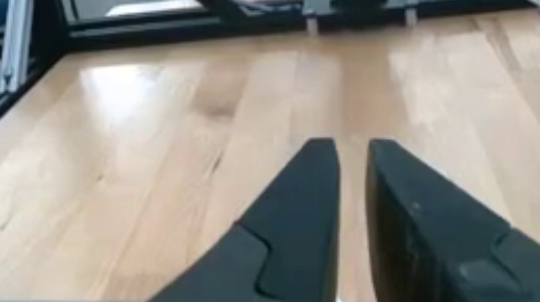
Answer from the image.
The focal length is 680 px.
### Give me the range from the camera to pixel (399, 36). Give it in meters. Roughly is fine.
Approximately 0.69 m.

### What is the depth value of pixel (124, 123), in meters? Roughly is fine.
Approximately 0.59 m.

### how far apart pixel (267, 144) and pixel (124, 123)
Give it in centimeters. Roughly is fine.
Approximately 14 cm.

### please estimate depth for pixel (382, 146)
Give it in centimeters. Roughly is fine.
Approximately 10 cm.

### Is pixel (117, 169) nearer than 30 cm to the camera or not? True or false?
False.

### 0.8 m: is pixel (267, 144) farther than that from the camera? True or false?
False.

